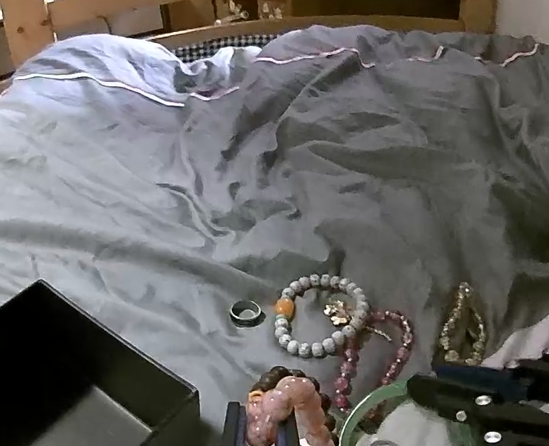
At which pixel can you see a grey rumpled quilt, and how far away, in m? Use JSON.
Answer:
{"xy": [267, 165], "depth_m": 0.418}

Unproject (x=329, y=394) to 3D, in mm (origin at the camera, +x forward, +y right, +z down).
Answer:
(232, 32, 96)

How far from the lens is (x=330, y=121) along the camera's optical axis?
46.1 centimetres

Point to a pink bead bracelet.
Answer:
[277,401]

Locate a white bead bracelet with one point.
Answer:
(323, 317)

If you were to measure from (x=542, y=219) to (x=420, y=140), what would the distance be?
15.2cm

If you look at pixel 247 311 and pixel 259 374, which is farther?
pixel 247 311

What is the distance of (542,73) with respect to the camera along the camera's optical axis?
639 millimetres

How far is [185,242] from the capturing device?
13.39 inches

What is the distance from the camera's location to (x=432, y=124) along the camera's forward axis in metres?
0.485

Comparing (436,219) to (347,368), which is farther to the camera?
(436,219)

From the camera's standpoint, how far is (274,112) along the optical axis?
49.5 cm

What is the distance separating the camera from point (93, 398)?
0.221 meters

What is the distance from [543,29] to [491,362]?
1.012 m

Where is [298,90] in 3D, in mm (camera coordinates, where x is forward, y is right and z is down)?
(524, 29, -165)

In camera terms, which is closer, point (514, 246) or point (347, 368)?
point (347, 368)

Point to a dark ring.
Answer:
(249, 313)

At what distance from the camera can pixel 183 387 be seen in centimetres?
17.1

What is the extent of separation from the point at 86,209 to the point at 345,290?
8.87 inches

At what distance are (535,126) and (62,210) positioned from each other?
0.471 m

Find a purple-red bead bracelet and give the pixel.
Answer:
(373,355)

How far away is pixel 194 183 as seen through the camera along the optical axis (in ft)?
1.307
